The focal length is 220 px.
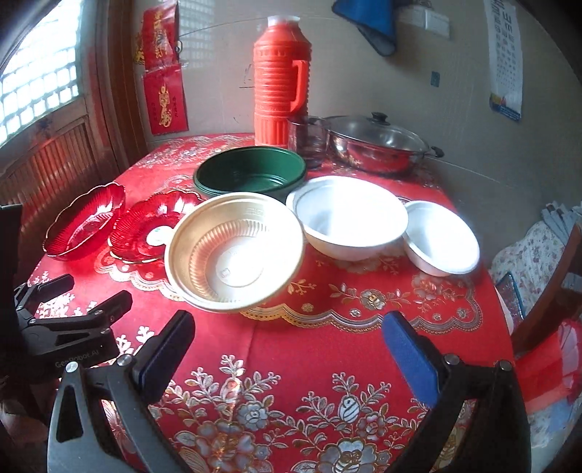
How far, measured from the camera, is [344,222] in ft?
1.053

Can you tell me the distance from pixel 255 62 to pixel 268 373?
53.0 centimetres

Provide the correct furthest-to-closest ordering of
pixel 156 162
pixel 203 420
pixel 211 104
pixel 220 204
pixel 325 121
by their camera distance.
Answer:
pixel 211 104 > pixel 156 162 > pixel 325 121 > pixel 220 204 > pixel 203 420

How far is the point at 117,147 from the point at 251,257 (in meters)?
0.784

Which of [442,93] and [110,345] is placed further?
[442,93]

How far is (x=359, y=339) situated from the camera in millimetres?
201

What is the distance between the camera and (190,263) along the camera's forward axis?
0.794 ft

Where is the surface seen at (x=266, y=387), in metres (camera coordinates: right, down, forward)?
(-0.019, 0.123, 0.168)

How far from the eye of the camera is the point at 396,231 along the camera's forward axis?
0.235 metres

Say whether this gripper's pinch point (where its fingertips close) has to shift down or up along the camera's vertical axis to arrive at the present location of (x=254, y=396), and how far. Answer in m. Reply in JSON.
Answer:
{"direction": "down", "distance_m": 0.094}

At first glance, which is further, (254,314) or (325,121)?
(325,121)

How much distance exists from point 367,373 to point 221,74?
2.577 ft

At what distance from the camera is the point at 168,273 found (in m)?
0.197

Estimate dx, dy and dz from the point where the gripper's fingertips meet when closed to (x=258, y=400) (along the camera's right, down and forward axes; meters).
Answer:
(-0.027, 0.096, 0.029)

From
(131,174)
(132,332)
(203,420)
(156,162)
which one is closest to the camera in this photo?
(203,420)

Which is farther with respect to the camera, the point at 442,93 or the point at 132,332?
the point at 442,93

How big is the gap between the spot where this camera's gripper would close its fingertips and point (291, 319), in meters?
0.096

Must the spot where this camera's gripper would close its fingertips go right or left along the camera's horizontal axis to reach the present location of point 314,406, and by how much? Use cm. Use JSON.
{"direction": "right", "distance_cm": 2.1}

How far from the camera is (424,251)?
0.282m

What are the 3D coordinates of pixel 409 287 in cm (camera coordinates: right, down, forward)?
(14.8, 5.0, 24.3)

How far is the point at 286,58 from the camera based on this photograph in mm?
319

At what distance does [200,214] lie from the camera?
0.250 metres

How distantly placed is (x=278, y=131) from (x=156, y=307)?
406 mm

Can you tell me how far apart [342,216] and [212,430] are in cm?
31.2

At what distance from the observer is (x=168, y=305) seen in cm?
22.2

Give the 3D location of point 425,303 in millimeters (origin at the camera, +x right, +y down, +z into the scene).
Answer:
(162, 68, 224)

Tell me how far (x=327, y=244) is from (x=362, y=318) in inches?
3.39
